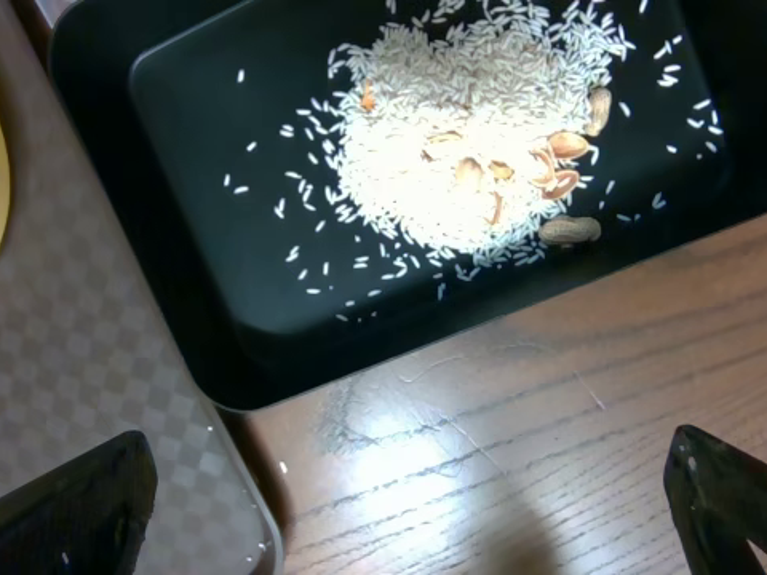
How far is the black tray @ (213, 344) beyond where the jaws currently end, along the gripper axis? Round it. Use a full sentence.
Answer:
Along the gripper's pointing direction, the black tray @ (213, 344) lies ahead of the fingertips by 14 centimeters.
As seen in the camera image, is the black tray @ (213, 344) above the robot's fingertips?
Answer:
Yes.
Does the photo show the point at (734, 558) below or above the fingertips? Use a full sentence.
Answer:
The point at (734, 558) appears below the fingertips in the photo.
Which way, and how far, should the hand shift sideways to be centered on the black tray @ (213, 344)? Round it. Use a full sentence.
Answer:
The side offset from the fingertips to the black tray @ (213, 344) works out to 9 centimeters left.
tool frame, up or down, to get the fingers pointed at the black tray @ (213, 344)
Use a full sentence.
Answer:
For pointing at the black tray @ (213, 344), the required vertical shift in the gripper frame is down.
